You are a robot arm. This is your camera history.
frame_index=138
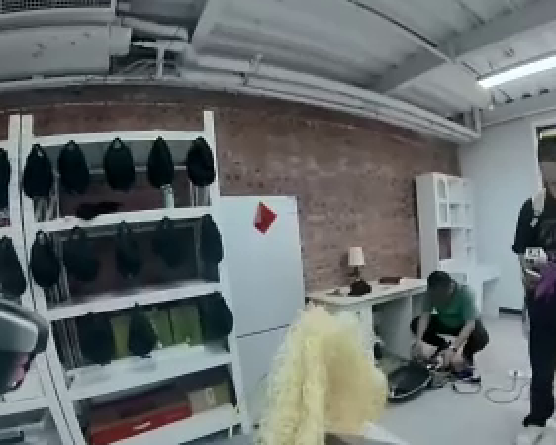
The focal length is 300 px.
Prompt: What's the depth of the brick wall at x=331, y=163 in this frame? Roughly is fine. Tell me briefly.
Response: Roughly 286 cm from the viewpoint.

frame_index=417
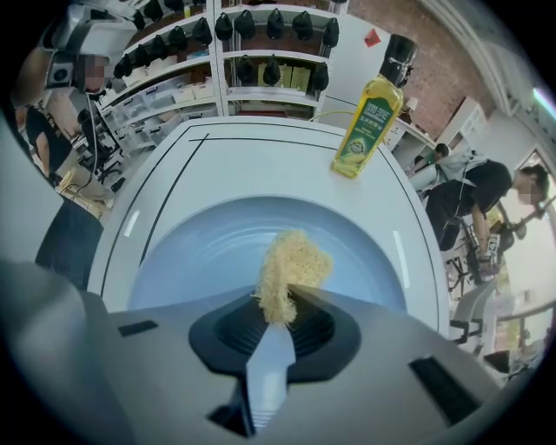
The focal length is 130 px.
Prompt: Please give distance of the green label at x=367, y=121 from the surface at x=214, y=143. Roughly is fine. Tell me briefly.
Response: The distance is about 26 cm.

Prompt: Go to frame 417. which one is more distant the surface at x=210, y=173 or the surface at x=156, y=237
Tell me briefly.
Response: The surface at x=210, y=173 is farther.

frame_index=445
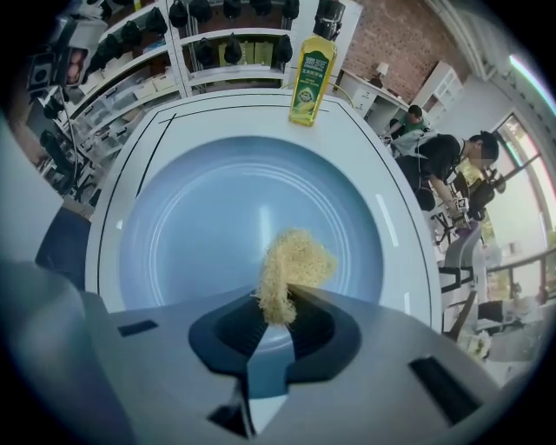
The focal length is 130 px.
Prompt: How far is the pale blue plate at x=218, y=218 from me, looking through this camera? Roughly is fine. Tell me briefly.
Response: 13 cm, roughly.

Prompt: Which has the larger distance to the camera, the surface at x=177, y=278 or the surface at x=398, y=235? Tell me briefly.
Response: The surface at x=398, y=235 is the more distant one.

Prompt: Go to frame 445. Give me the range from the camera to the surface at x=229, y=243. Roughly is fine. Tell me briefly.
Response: Its depth is about 13 cm.

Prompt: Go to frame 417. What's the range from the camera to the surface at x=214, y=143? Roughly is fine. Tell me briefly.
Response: Roughly 22 cm from the viewpoint.

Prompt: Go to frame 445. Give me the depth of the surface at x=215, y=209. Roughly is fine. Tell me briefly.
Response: Roughly 14 cm from the viewpoint.

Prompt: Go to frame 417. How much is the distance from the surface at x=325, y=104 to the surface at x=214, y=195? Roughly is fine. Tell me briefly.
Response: I'd say 154 cm.

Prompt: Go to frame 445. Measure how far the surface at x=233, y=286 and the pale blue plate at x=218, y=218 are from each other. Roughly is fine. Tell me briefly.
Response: Somewhere around 7 cm.

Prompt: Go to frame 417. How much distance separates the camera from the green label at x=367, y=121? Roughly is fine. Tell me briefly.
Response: Maybe 12 cm.

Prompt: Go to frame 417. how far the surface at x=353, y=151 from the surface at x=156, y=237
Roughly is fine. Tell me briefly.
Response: About 29 cm.

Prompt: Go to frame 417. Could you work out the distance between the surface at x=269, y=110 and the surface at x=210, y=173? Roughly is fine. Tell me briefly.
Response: Looks like 190 cm.

